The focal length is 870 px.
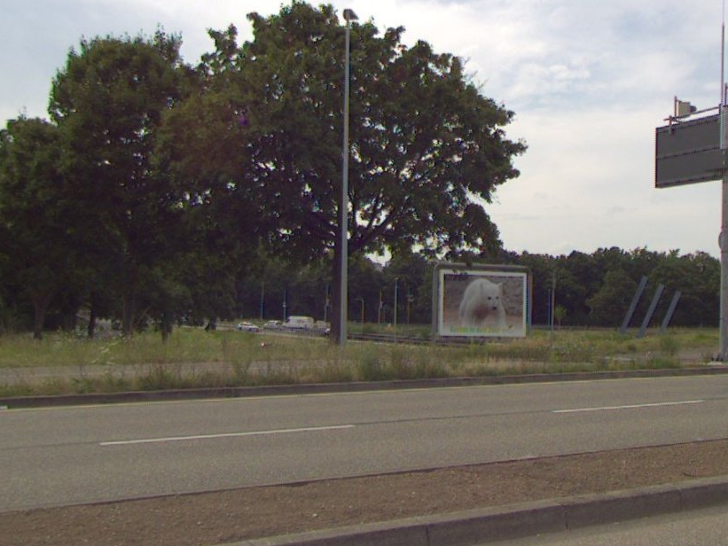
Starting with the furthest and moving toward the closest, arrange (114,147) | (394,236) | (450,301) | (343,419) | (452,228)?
1. (450,301)
2. (394,236)
3. (114,147)
4. (452,228)
5. (343,419)

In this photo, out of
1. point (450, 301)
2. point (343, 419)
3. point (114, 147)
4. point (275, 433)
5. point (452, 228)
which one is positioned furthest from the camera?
point (450, 301)

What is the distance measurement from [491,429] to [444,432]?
501 millimetres

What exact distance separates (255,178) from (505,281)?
3970 centimetres

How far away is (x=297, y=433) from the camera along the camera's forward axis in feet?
28.8

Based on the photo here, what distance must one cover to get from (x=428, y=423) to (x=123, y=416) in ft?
11.9

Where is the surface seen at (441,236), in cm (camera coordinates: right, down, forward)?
(286, -132, 3255)

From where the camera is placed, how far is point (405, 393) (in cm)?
1265

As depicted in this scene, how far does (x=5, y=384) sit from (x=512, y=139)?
26167 mm

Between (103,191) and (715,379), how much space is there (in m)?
29.4

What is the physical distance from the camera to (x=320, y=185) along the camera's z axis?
30.0m

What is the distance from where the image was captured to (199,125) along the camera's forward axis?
28267 mm

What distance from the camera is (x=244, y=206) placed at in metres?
33.3

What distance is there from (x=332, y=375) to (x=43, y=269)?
34.3m

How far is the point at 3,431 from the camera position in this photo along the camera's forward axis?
901 cm

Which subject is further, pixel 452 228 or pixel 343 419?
pixel 452 228

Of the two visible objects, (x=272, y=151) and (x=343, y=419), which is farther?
(x=272, y=151)

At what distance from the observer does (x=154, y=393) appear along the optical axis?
1283 cm

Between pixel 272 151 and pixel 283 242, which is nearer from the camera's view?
pixel 272 151

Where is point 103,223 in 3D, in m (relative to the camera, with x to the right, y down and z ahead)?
(-11.97, -2.17, 40.17)

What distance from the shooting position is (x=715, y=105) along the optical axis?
807 inches

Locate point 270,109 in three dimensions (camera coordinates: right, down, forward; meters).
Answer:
(-2.96, -4.98, 27.75)

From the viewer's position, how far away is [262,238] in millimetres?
39109
